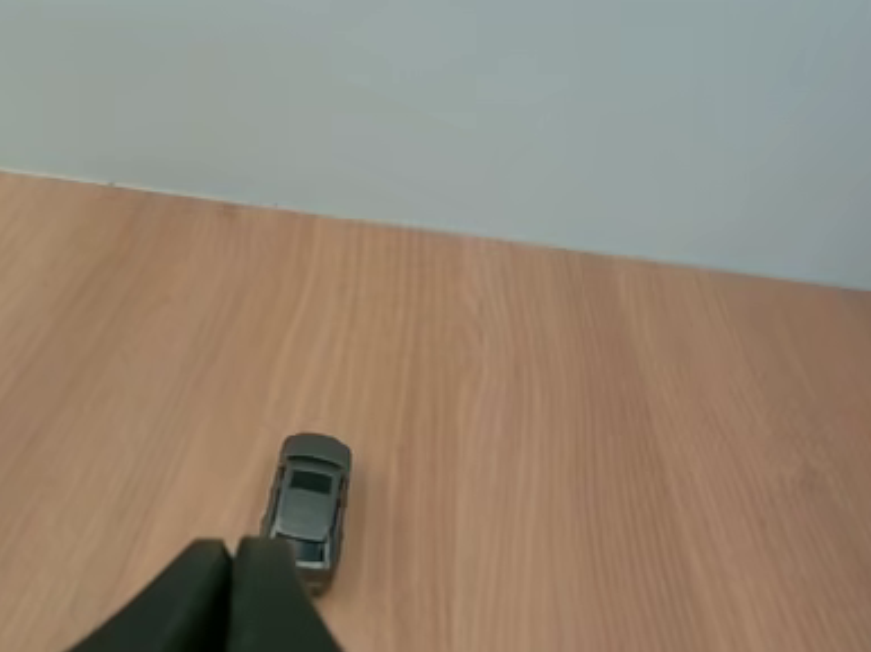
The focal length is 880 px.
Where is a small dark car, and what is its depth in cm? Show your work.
Location: (303, 517)
Endpoints: (267, 506), (343, 517)
Span in pixels = √((343 − 267)² + (517 − 506)²) = 77 px
Real span ≈ 2.5 cm
Distance from the camera = focal length × real span / span in pixels = 880 × 2.5 / 77 = 28.6 cm
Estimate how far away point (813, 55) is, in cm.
40.9
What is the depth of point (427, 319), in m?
0.418
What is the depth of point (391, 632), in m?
0.273
